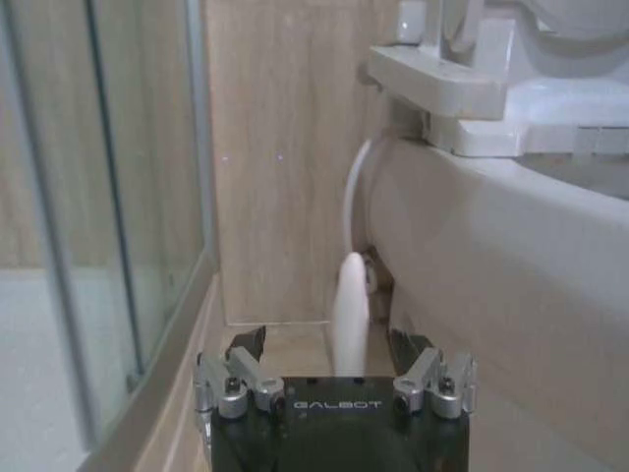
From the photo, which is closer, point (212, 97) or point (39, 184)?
point (39, 184)

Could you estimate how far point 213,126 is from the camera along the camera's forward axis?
2.432ft

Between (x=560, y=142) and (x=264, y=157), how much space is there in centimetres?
55.9

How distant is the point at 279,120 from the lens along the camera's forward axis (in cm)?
74.3

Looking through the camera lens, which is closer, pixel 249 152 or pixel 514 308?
pixel 514 308

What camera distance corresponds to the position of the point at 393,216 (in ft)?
1.74

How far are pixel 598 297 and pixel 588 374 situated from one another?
4.9cm

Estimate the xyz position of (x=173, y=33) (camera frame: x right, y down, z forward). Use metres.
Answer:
(-0.291, -0.316, 0.649)

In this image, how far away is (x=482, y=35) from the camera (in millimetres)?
436

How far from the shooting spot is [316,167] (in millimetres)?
778

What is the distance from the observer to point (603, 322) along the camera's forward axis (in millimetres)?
247

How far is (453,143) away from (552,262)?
175 millimetres

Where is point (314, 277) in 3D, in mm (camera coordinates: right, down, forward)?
(-8, 70, 835)

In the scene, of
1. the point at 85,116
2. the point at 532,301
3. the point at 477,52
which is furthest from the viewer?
the point at 477,52

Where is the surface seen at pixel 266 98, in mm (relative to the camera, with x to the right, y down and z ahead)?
(-115, -245, 734)

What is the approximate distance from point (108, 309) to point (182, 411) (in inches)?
9.47

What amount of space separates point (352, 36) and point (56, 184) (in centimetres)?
60.9

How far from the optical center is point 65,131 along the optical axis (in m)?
0.34

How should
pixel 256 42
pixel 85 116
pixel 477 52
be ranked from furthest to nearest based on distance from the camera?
pixel 256 42 > pixel 477 52 > pixel 85 116

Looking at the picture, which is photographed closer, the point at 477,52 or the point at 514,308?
the point at 514,308

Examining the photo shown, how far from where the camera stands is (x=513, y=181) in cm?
32.3

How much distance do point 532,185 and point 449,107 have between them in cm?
10.7

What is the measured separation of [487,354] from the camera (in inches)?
13.68
